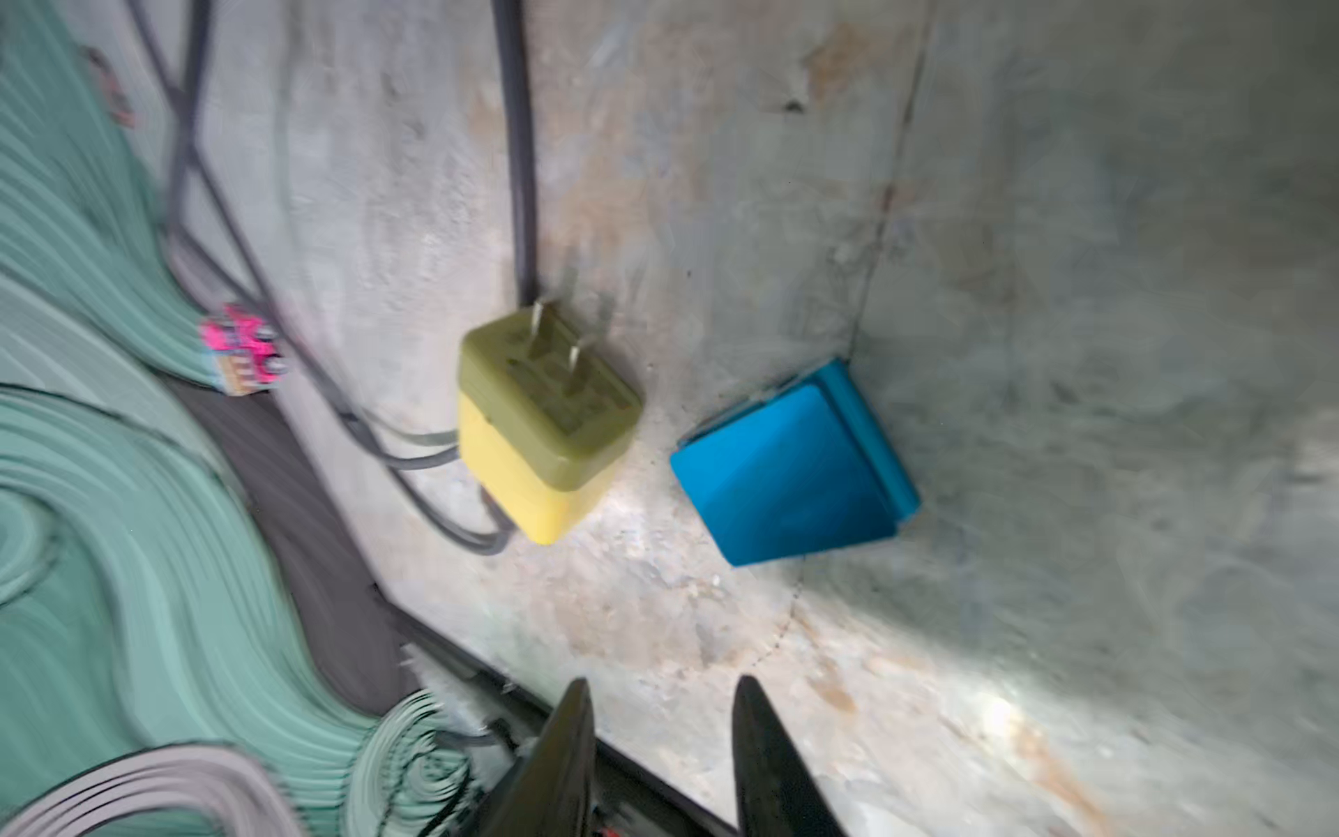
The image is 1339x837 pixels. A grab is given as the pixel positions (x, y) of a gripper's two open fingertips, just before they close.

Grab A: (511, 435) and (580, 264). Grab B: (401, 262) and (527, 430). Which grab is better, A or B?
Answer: A

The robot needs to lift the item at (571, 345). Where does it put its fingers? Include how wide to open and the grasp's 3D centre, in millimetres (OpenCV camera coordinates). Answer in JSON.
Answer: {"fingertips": [[501, 273], [640, 536]], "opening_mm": 75, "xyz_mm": [-23, -4, 127]}

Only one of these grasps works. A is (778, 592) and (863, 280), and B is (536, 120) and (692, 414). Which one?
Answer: A

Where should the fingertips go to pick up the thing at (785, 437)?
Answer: [[723, 347], [854, 576]]

